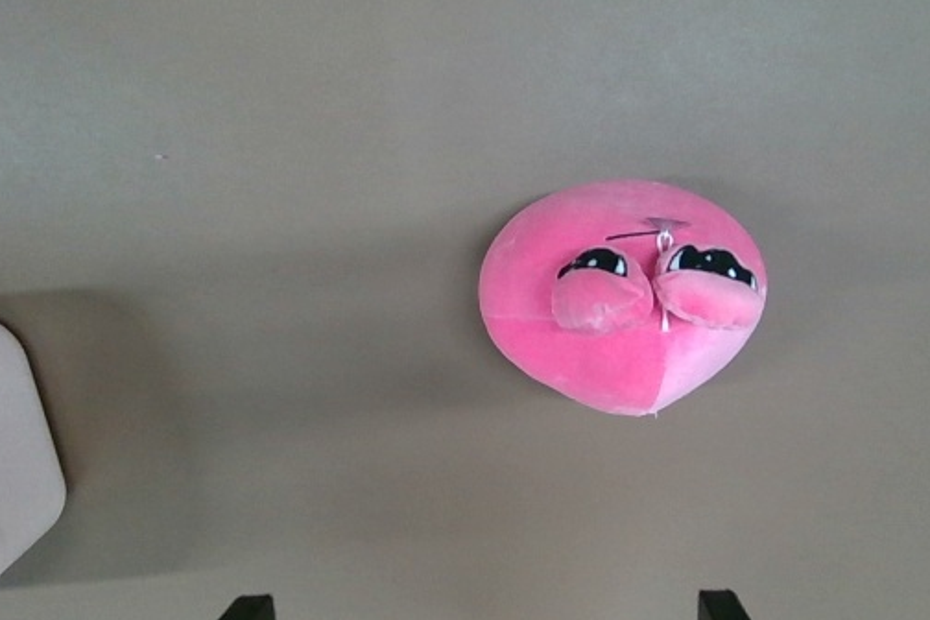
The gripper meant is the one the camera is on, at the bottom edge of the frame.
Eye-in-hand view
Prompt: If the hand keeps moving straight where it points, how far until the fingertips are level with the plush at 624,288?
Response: 0.20 m

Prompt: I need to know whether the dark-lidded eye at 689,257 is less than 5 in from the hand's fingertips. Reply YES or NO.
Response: NO

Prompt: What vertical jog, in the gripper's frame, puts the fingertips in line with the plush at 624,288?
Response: Up 0.06 m

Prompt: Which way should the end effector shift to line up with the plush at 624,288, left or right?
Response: Right

